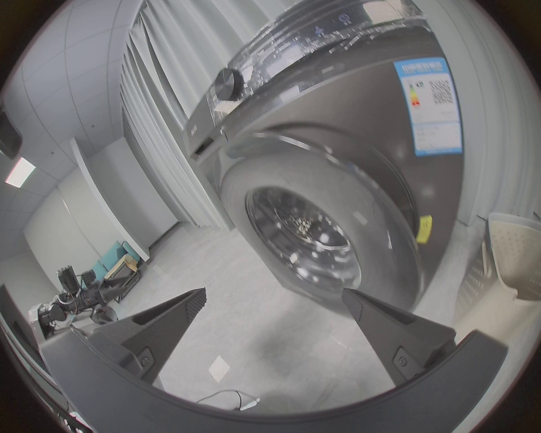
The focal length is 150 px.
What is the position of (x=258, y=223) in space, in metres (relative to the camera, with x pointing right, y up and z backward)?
(-0.036, -0.023, -0.453)

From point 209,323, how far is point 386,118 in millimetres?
1133

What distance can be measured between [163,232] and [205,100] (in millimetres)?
3608

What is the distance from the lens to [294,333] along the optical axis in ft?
1.747

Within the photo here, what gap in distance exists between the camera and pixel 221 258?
1317 millimetres

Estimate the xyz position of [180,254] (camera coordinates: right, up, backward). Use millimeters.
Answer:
(-1294, -563, -1871)

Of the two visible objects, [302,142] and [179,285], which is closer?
[302,142]

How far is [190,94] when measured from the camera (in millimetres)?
824

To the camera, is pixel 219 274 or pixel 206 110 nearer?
pixel 206 110

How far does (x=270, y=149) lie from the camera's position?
0.252 meters

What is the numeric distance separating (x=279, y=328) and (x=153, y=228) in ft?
11.307

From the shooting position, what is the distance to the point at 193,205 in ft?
5.850

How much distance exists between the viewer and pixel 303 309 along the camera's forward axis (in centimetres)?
61.3

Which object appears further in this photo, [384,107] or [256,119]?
[256,119]

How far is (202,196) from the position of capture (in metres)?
1.449

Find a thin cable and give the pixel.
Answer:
[240,400]

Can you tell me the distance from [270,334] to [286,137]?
2.523 ft

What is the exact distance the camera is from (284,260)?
1.666 ft
